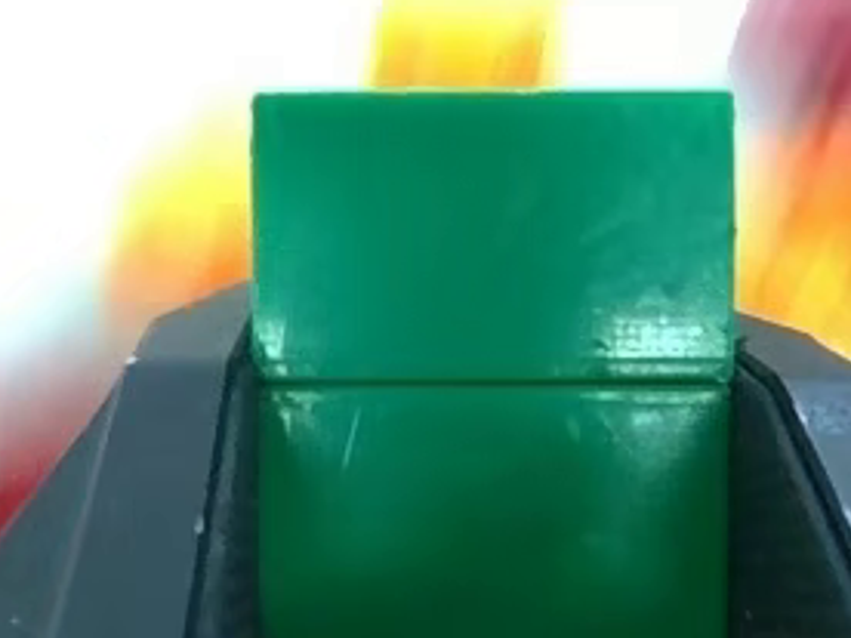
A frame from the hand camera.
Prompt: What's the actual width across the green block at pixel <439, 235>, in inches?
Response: I'd estimate 0.8 inches.

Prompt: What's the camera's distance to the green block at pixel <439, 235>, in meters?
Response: Close to 0.082 meters.

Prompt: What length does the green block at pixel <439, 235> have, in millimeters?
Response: Roughly 32 millimeters at its longest.

